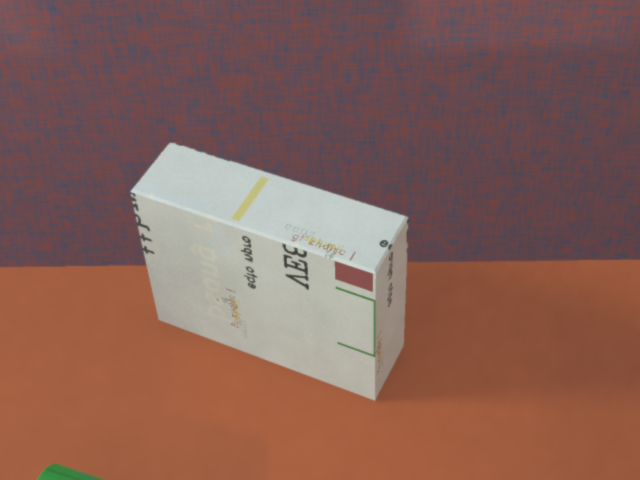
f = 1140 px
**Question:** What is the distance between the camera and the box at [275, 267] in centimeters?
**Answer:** Approximately 36.0 cm.

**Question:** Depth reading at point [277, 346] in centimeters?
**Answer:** Approximately 39.2 cm.

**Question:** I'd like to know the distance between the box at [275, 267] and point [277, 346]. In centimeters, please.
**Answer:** Approximately 4.3 cm.

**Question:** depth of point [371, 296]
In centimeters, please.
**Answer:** Approximately 34.8 cm.

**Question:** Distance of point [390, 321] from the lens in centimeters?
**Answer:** Approximately 37.5 cm.

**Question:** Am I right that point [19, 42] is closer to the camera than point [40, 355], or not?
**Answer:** No.

